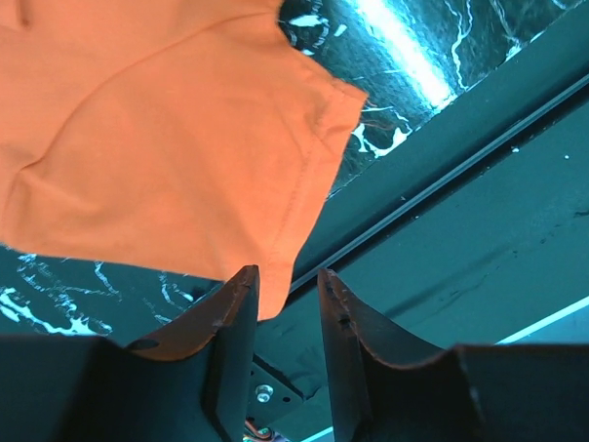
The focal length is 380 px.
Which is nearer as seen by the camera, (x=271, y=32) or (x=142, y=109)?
(x=271, y=32)

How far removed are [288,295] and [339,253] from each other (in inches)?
1.92

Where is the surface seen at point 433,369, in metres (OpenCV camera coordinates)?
(0.013, 0.014, 0.036)

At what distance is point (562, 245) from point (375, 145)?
0.131 meters

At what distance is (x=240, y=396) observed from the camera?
94 millimetres

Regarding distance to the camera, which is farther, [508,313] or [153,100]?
[508,313]

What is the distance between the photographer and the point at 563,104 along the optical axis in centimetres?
19.6

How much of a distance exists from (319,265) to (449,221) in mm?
85

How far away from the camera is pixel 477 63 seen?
0.185 meters

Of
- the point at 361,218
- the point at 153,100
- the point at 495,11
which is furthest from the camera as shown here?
the point at 361,218

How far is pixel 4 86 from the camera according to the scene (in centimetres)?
19.6

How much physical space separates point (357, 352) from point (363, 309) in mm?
31

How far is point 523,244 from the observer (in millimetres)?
228

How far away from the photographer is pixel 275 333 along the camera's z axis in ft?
0.899

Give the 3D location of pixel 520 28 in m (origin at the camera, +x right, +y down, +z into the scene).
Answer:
(0.105, -0.090, 0.177)

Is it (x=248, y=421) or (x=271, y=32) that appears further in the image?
(x=248, y=421)

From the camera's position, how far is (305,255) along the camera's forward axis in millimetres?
248

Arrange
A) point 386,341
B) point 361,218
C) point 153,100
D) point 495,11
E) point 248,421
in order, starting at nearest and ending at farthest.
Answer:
point 386,341 < point 495,11 < point 153,100 < point 361,218 < point 248,421

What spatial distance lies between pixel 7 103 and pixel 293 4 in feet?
0.518

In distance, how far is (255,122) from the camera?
0.658 ft

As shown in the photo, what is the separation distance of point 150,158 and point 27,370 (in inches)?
7.70

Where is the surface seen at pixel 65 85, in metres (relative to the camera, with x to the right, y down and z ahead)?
(-0.118, -0.070, 0.194)

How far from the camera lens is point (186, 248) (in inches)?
9.44
